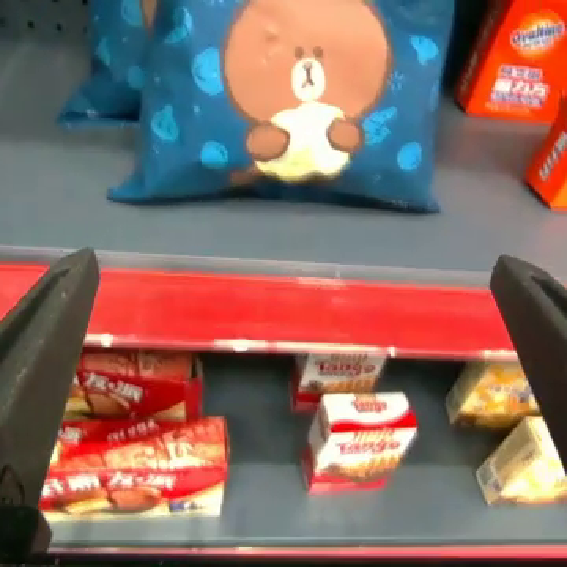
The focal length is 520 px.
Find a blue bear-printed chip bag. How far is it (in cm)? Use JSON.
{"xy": [290, 93], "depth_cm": 26.9}
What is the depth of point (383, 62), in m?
0.27
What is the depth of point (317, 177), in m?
0.29
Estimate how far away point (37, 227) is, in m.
0.29
